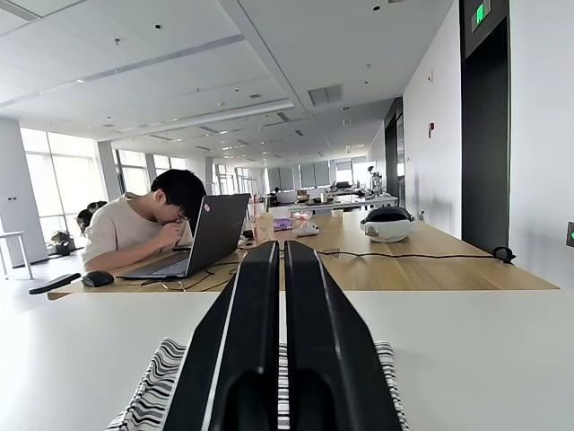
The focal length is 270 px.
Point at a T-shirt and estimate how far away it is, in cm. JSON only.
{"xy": [117, 228], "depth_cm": 96.7}
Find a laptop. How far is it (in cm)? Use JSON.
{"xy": [208, 251], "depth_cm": 80.3}
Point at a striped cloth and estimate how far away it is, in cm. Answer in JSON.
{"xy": [142, 415], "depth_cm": 27.1}
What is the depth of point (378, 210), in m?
1.06
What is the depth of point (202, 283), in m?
0.70
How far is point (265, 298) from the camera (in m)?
0.06
